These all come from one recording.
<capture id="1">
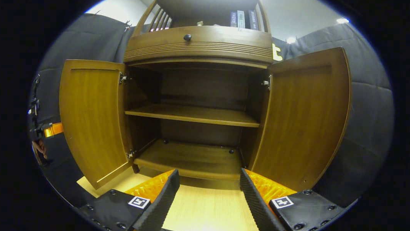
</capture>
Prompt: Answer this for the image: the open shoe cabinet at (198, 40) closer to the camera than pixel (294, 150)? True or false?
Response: false

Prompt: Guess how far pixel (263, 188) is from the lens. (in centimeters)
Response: approx. 8.6 cm

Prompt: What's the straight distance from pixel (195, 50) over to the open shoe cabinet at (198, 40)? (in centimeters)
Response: approx. 4.8 cm

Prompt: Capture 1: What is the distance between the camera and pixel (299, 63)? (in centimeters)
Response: approx. 17.3 cm

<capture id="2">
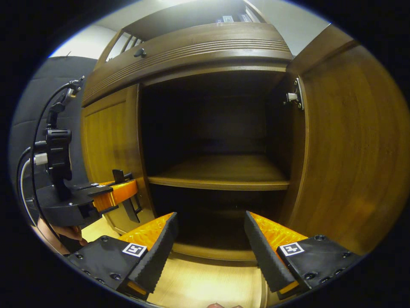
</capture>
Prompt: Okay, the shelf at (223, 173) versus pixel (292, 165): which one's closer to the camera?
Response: pixel (292, 165)

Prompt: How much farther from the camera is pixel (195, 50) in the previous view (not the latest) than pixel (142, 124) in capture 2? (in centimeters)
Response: 9.9 cm

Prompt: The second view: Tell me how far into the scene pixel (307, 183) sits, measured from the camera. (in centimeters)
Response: approx. 13.7 cm

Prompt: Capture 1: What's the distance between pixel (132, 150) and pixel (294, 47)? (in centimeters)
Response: approx. 163.1 cm

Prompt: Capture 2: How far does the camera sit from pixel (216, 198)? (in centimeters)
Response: approx. 59.9 cm

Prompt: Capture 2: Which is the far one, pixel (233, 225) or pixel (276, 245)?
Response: pixel (233, 225)

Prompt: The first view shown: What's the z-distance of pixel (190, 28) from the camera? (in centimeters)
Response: approx. 32.0 cm

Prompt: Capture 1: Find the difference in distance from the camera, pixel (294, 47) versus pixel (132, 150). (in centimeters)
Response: approx. 30.8 cm

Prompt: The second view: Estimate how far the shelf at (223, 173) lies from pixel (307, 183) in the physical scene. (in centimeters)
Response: approx. 16.6 cm

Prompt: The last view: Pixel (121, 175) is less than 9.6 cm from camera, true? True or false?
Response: false

